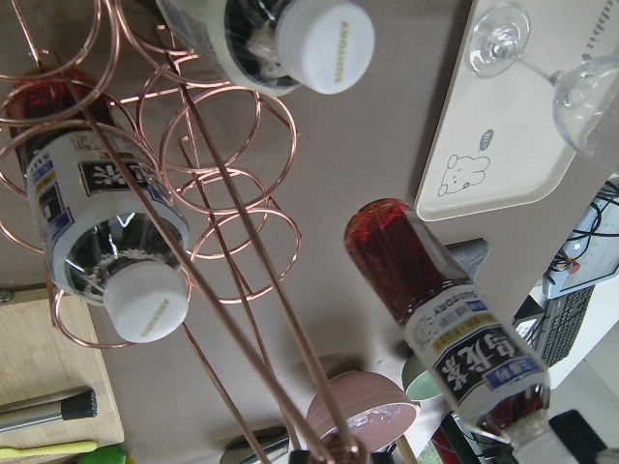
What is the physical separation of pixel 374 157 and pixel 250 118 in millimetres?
146

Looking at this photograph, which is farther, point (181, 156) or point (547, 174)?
point (547, 174)

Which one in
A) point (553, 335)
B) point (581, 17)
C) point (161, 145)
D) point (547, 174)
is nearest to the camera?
point (161, 145)

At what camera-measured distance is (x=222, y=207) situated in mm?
454

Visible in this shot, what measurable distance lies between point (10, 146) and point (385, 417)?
0.723 m

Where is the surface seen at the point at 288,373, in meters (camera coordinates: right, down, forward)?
(-0.034, 0.222, 0.719)

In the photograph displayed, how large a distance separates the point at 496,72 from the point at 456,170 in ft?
0.393

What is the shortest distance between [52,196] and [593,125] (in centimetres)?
35.3

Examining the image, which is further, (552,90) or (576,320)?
(576,320)

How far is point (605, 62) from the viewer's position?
1.038ft

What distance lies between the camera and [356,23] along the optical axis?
0.169 metres

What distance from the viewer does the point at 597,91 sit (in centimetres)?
31.5

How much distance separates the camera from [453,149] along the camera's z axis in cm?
50.8

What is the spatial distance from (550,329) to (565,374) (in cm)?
55.0

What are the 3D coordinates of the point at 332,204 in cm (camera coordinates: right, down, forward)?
(2.5, -3.4, 50.3)

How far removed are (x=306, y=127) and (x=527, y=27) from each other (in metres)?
0.233

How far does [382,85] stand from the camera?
422 millimetres

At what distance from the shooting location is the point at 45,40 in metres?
0.308

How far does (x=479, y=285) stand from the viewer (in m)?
0.739

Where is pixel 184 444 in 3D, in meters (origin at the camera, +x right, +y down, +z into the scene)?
(-0.212, 0.353, 0.757)

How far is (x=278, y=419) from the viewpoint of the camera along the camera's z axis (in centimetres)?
81.4

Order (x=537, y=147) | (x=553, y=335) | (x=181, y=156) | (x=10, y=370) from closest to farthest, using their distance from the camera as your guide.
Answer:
(x=181, y=156)
(x=10, y=370)
(x=537, y=147)
(x=553, y=335)

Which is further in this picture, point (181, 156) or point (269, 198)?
point (269, 198)
